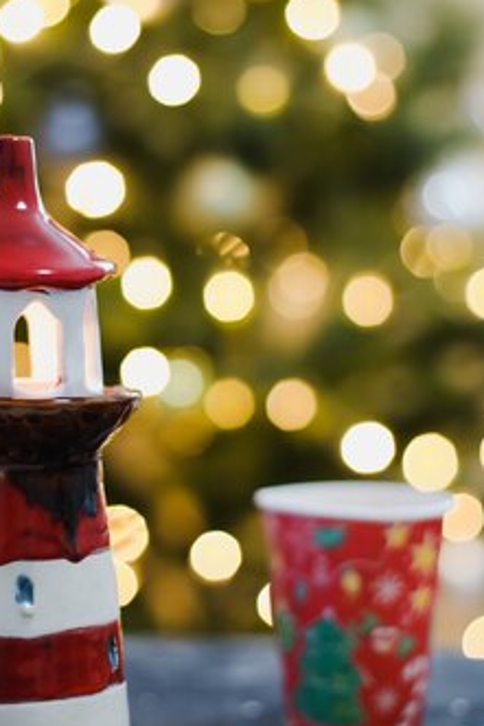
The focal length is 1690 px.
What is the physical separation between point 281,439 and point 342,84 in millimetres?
461

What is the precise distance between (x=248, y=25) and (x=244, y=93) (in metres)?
0.09

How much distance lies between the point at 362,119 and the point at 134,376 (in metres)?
0.45

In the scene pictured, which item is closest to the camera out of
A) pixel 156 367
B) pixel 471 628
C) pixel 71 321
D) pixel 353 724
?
pixel 71 321

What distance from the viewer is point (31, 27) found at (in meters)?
2.14

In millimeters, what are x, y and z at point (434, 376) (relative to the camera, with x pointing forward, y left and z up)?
(2184, -248, -17)

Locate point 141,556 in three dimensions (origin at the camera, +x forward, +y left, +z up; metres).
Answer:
(2.17, 0.13, -0.25)

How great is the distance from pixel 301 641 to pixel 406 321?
132 cm

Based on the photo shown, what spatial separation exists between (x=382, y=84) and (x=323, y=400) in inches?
16.8

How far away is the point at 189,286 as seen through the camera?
2.11 meters

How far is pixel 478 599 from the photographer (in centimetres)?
269

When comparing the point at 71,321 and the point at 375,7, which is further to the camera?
the point at 375,7

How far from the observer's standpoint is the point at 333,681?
0.88 m

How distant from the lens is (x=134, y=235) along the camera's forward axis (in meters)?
2.14

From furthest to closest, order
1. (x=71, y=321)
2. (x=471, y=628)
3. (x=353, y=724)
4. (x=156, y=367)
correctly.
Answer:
1. (x=471, y=628)
2. (x=156, y=367)
3. (x=353, y=724)
4. (x=71, y=321)

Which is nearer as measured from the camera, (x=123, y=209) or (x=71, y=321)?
(x=71, y=321)

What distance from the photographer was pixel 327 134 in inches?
85.7

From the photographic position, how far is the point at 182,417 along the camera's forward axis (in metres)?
2.06

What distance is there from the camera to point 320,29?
7.07ft

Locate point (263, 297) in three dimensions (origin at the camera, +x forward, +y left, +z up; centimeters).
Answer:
(218, -3, 8)

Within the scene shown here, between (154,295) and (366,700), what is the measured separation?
1264 mm

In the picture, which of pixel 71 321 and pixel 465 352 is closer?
pixel 71 321

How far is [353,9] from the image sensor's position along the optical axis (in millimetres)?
2202
